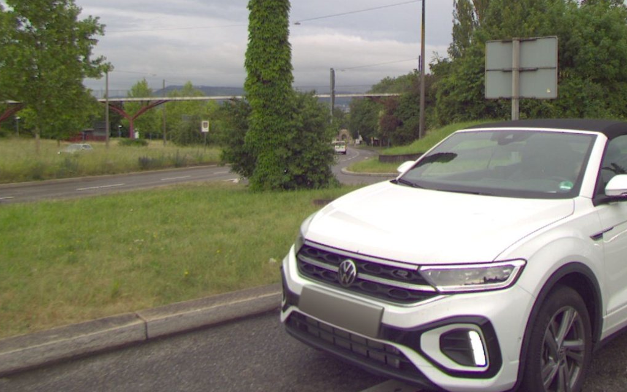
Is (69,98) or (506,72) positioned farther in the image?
(69,98)

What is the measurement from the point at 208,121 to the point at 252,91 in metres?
41.9

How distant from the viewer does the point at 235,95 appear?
16.7 metres

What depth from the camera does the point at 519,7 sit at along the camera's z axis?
113 ft

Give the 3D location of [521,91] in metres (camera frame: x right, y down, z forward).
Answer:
(5.43, -2.62, 15.41)

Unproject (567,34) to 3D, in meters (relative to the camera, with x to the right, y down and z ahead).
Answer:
(14.92, -9.07, 34.14)

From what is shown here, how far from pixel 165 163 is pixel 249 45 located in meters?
22.7

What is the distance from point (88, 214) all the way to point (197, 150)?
38.4m

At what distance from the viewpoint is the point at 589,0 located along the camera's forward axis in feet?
114

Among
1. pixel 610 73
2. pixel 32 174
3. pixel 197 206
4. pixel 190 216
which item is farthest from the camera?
pixel 610 73

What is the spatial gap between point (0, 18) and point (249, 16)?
760 inches

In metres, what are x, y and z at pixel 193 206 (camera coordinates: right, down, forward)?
(-2.16, 0.17, 11.24)

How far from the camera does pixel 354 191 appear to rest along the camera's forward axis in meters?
4.17

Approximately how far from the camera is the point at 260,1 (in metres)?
15.5

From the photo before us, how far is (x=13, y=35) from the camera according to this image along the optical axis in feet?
104

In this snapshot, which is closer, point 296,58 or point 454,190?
point 454,190

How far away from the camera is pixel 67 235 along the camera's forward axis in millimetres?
8005

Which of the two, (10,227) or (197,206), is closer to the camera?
(10,227)

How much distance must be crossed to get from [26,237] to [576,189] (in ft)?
23.0

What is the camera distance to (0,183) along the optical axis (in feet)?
78.1

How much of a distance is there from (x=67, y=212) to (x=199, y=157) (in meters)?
31.6

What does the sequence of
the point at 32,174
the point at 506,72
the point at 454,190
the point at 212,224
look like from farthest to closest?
the point at 32,174, the point at 506,72, the point at 212,224, the point at 454,190

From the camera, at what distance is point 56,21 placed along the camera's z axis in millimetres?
31523
